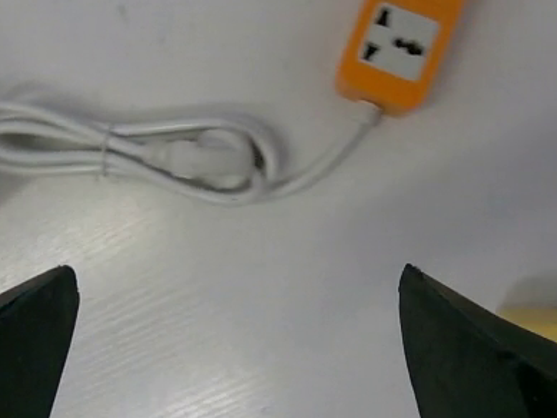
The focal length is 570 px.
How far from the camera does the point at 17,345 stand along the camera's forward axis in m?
0.114

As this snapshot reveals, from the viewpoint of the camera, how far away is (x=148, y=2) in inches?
13.19

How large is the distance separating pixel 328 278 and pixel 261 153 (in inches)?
3.27

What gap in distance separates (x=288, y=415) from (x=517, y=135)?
211mm

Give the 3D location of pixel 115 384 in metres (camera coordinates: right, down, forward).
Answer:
(-0.100, 0.107, 0.338)

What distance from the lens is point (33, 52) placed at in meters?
0.338

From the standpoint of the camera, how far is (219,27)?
0.333 meters

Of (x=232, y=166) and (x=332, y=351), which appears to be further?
(x=332, y=351)

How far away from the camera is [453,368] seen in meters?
0.110

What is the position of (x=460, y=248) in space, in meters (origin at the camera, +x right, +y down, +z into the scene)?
(0.105, 0.023, 0.329)

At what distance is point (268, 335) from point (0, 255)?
0.173m

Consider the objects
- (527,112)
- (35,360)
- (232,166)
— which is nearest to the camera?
(35,360)

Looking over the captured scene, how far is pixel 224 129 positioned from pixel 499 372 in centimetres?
24.0

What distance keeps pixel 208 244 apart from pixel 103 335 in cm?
8.6

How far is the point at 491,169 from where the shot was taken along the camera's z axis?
0.328 metres

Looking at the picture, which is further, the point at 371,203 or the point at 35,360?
the point at 371,203

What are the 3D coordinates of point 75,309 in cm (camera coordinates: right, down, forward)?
(-5.6, 2.8, 15.2)

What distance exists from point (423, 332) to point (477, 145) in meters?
0.224

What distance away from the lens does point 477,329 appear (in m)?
0.102

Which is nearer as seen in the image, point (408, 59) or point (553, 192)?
point (408, 59)

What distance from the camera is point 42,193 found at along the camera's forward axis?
338mm

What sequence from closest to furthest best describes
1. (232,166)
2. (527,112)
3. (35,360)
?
1. (35,360)
2. (232,166)
3. (527,112)

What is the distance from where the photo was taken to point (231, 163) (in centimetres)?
29.6
